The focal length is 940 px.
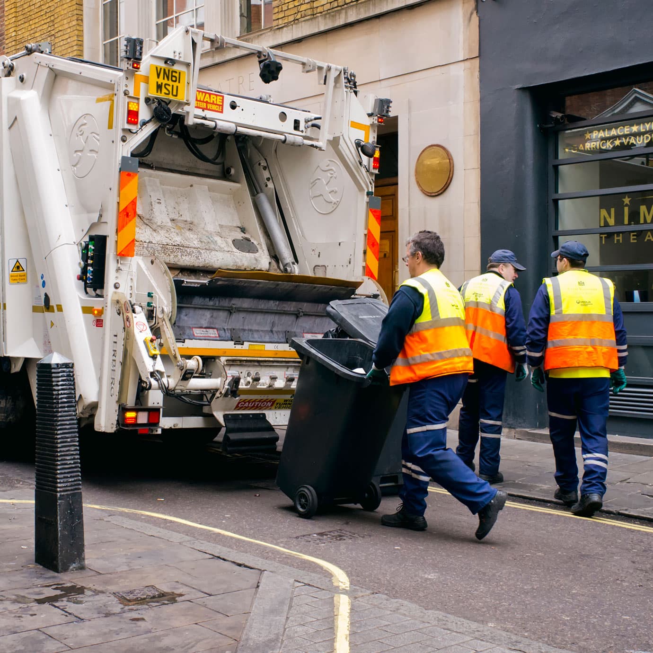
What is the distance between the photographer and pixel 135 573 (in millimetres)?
4344

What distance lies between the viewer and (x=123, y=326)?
6.27m

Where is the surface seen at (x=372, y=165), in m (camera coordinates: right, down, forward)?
(0.38, -1.32, 7.74)

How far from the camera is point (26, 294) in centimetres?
707

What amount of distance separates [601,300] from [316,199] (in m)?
2.70

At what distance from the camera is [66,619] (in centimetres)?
369

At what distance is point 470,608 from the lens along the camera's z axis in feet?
13.5

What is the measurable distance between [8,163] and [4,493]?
2467mm

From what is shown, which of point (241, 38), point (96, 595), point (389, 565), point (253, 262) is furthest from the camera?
point (241, 38)

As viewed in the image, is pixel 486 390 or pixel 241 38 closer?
pixel 486 390

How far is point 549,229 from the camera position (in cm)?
971

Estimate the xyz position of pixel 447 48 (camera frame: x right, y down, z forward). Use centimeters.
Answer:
(129, -297, 1010)

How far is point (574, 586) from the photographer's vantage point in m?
4.52

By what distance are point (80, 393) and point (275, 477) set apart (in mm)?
1712

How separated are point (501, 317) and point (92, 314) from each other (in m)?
2.89

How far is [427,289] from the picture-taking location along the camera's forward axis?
5.41 meters

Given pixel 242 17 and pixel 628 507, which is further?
pixel 242 17

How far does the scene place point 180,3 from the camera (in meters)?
13.6

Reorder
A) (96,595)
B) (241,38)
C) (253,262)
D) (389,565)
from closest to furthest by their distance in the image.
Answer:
(96,595), (389,565), (253,262), (241,38)

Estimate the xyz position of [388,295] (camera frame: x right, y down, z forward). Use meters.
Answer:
(0.75, -0.37, 11.42)

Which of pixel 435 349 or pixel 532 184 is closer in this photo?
pixel 435 349

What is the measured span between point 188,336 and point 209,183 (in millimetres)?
1721

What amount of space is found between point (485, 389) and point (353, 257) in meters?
1.64
